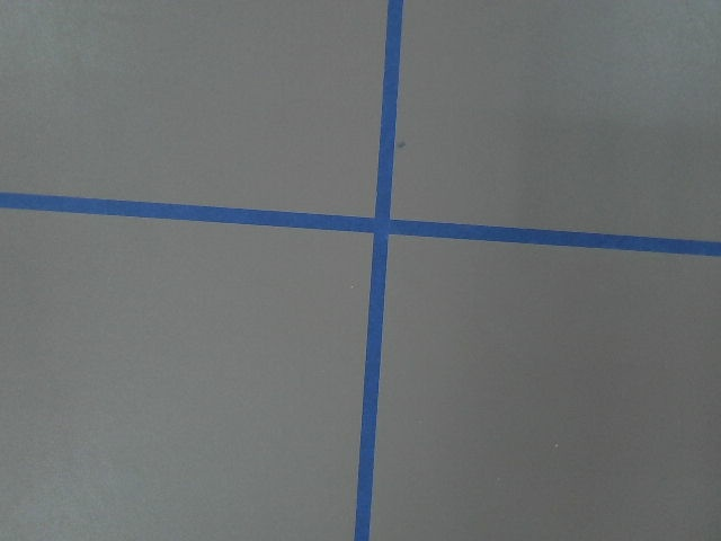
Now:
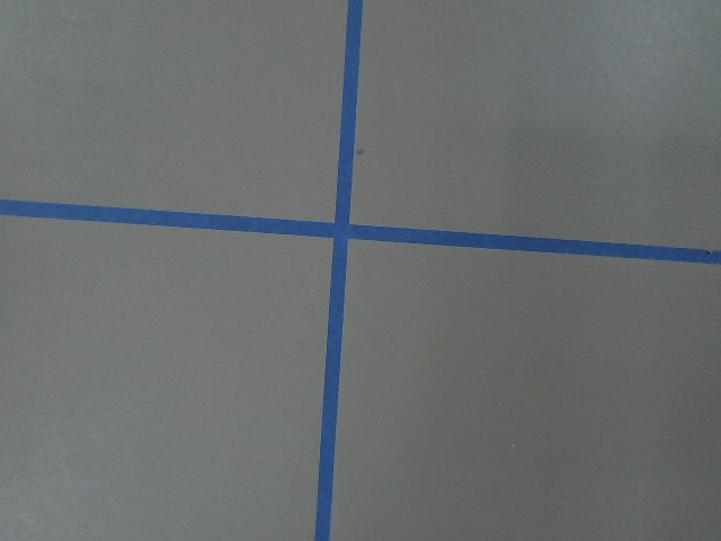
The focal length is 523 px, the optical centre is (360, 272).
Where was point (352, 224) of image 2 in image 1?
[392, 219]
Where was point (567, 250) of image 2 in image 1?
[613, 246]
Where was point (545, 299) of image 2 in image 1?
[591, 296]
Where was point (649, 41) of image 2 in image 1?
[701, 28]
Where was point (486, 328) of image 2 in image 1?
[529, 325]
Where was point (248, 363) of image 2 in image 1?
[288, 359]
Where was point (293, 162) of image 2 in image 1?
[333, 156]
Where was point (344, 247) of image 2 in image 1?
[384, 242]
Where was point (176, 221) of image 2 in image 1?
[216, 216]
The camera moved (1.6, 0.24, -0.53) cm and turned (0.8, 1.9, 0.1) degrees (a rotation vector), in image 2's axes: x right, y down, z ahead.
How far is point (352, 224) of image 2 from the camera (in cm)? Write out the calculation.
Match in image 1: (392, 219)
Lens distortion: small
With the camera's turn undone = (392, 219) rotated by (-0.8, -1.9, -0.1) degrees = (375, 226)
Parallax in x = 375 - 352 = 23 px
Pixels from centre = 375 - 360 = 15 px
Depth = (focal length × move right - pixels from centre × move ahead) / parallax = (523 × 1.6 - 15 × (-0.53)) / 23 = (836.8 - (-7.95)) / 23 = 844.75 / 23 = 36.7 cm
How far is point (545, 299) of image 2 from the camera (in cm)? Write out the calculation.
Match in image 1: (591, 296)
Lens distortion: small
With the camera's turn undone = (591, 296) rotated by (-0.8, -1.9, -0.1) degrees = (571, 303)
Parallax in x = 571 - 545 = 26 px
Pixels from centre = 571 - 360 = 211 px
Depth = (focal length × move right - pixels from centre × move ahead) / parallax = (523 × 1.6 - 211 × (-0.53)) / 26 = (836.8 - (-111.83)) / 26 = 948.63 / 26 = 36.5 cm
